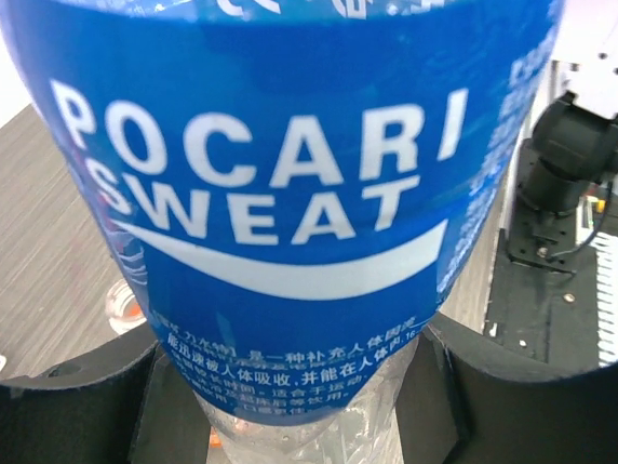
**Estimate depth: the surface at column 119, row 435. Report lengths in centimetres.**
7.1

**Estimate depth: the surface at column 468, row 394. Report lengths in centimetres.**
7.2

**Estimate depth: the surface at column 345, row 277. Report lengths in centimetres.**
5.7

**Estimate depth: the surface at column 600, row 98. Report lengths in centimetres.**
36.0

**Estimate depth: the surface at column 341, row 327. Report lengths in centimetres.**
6.4

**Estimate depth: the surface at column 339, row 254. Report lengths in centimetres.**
5.4

